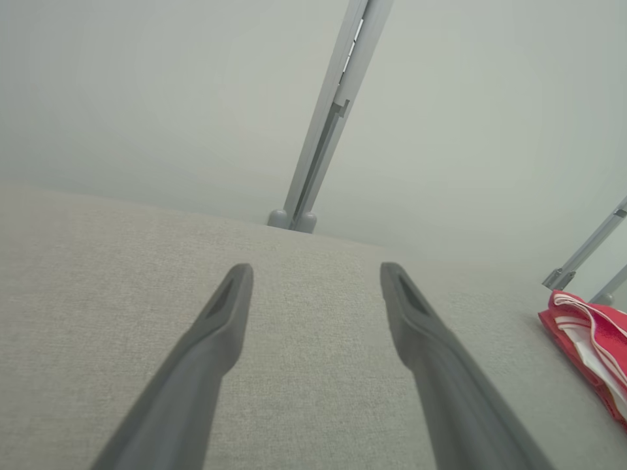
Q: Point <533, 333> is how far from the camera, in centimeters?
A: 40.6
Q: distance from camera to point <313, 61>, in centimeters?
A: 60.1
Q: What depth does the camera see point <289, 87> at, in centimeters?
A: 61.6
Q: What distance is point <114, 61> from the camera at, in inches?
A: 20.8
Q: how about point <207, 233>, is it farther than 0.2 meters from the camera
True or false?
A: true
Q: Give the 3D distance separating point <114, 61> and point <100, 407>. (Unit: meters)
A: 0.558
